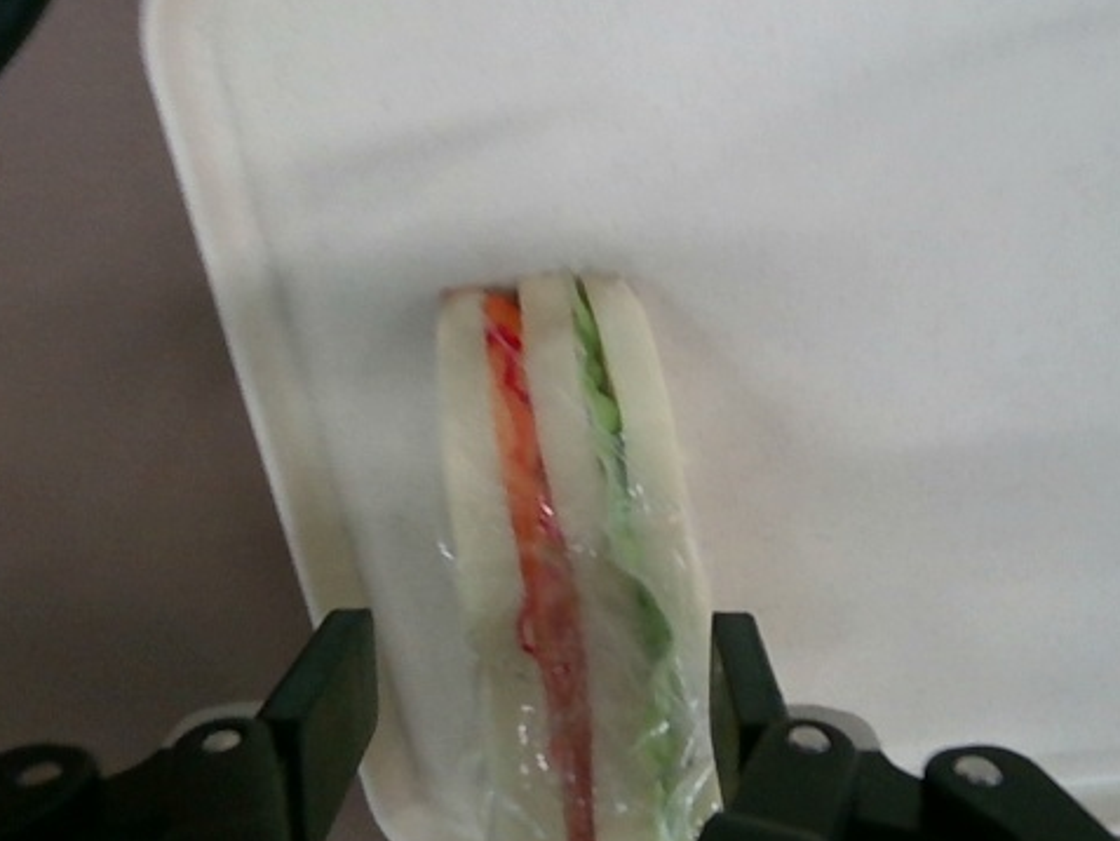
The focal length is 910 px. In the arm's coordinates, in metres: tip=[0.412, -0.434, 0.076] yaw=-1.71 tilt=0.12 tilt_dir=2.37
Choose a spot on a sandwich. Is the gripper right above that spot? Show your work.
Sandwich: pixel (562, 555)
Spot straight below the gripper: (556, 608)
Offset right in the image ≈ 0.001 m
Offset up in the image ≈ 0.008 m
Image right, in the arm's axes = (cos(yaw), sin(yaw)) = (cos(-1.71), sin(-1.71)) = (-0.139, -0.990)
Image up, in the arm's axes = (-sin(yaw), cos(yaw)) = (0.990, -0.139)
Move = offset right × image right + offset up × image up = 0.001 × (-0.139, -0.990) + 0.008 × (0.990, -0.139) = (0.008, -0.002) m
New position = tip + move = (0.412, -0.434) + (0.008, -0.002) = (0.420, -0.436) m
Distance to move = √(0.008² + (-0.002)²) = 0.008 m
Lined up (within 0.02 m)? 0.008 < 0.02, so yes
